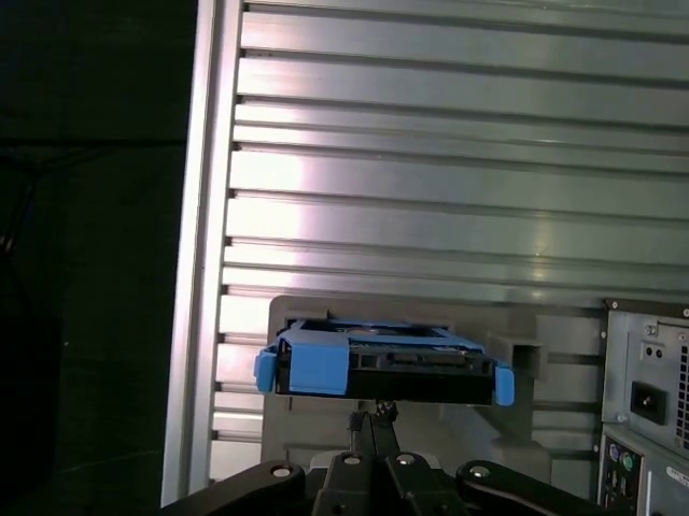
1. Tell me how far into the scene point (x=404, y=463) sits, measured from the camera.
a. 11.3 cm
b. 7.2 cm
a
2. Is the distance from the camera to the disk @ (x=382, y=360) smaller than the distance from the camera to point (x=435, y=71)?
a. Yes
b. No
a
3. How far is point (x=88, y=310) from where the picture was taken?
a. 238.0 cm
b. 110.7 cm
b
